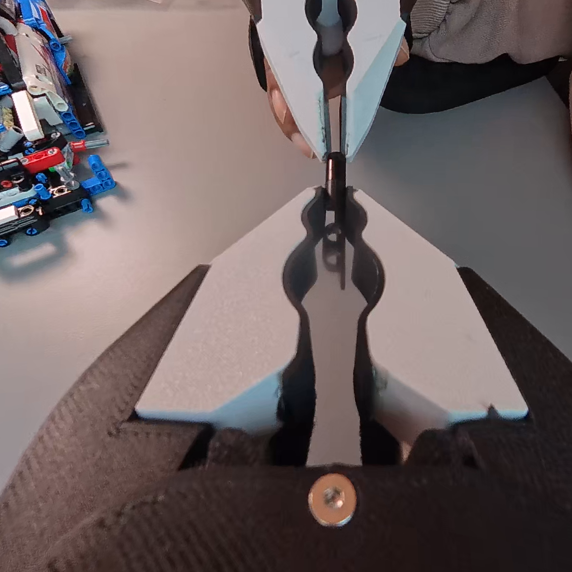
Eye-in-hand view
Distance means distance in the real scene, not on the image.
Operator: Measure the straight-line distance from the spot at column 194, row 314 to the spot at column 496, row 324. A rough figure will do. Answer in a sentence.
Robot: The distance separating the spot at column 194, row 314 and the spot at column 496, row 324 is roughly 0.06 metres.
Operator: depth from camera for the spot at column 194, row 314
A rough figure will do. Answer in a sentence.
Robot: Along the camera's viewing axis, the spot at column 194, row 314 is 0.09 metres out.
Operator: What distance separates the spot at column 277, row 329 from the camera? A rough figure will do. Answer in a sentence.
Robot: The spot at column 277, row 329 is at a depth of 0.08 metres.
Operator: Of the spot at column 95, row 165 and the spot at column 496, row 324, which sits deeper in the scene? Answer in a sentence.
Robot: As for the spot at column 95, row 165 and the spot at column 496, row 324, the farther away is the spot at column 95, row 165.
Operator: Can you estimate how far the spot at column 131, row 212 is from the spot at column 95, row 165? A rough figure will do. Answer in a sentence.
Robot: Taking depth into account, the spot at column 95, row 165 and the spot at column 131, row 212 are 0.04 metres apart.
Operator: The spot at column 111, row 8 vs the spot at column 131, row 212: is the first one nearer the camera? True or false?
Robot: false
